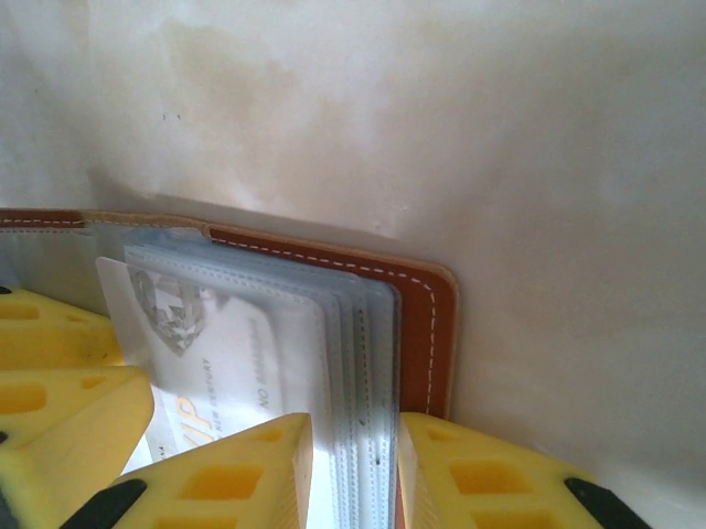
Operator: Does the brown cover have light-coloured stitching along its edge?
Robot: Yes, a line of light stitching runs along the edge of the brown cover.
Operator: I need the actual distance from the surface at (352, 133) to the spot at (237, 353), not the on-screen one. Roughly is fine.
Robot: Roughly 0.05 meters.
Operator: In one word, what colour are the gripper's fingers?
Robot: Yellow
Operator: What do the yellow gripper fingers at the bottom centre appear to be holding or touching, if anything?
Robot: They appear to be closing around the clear plastic sleeves of a brown card holder.
